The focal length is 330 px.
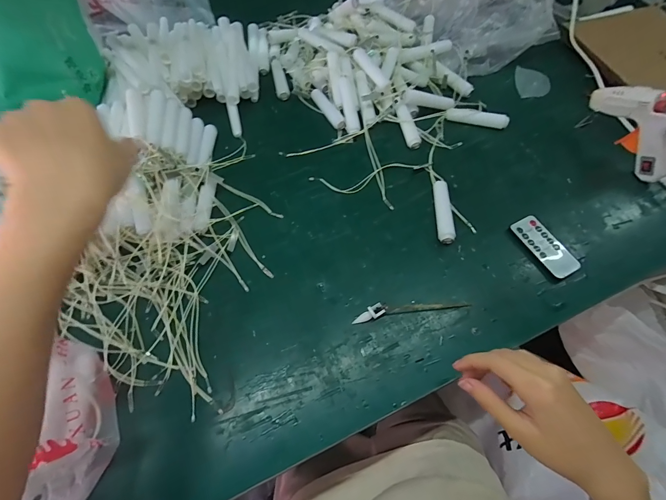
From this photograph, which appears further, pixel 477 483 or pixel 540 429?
pixel 477 483

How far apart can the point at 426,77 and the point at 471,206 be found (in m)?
0.265

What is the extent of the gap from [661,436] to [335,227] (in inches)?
22.27

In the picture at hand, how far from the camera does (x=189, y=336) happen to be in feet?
1.214

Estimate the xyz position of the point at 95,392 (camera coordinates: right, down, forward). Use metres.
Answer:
(-0.232, 0.139, 0.324)

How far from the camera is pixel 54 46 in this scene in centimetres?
44.7

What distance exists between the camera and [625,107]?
43.9cm

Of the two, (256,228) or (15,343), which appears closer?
(15,343)

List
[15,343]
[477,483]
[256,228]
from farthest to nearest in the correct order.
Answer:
[477,483] → [256,228] → [15,343]

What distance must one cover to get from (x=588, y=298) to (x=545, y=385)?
198 millimetres

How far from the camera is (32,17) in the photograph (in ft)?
1.364

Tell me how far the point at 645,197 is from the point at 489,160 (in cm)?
21.4

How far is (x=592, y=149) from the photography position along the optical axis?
1.662 feet

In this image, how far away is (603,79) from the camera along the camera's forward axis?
20.76 inches

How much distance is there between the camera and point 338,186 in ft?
1.531

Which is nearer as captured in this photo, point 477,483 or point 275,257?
point 275,257

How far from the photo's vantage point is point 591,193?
45.7cm

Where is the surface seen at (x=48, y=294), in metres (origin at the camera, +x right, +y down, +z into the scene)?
(-0.171, 0.027, 0.200)

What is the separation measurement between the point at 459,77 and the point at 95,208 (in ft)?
1.807

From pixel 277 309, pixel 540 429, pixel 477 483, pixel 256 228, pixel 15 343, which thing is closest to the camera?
pixel 15 343

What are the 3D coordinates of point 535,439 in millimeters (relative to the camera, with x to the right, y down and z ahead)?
(159, 148, 260)

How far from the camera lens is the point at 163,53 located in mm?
518

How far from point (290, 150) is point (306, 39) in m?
0.227
